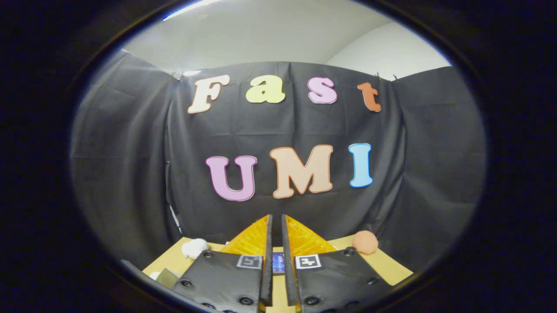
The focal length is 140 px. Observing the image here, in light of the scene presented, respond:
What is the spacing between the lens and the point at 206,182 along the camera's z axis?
2.526ft

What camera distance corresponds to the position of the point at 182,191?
757 mm

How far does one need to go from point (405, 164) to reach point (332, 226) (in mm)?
723

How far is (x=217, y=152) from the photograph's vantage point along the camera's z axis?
2.522ft

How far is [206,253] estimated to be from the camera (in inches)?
2.37

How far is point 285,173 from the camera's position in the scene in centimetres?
78.2

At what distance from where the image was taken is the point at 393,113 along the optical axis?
766 millimetres

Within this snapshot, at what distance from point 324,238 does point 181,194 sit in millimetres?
1020

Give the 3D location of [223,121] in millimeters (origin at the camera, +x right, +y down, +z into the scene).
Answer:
(-348, -279, 764)

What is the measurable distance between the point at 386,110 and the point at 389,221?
3.192 feet

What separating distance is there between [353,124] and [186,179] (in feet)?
3.74

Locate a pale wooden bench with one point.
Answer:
(383, 261)

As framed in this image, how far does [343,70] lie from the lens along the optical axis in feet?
2.56

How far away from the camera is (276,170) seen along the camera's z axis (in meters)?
0.78

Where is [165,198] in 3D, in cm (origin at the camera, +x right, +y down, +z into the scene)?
(-79.3, 28.2, 68.8)

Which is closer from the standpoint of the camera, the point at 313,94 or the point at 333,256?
the point at 333,256

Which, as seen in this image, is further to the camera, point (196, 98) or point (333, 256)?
point (196, 98)
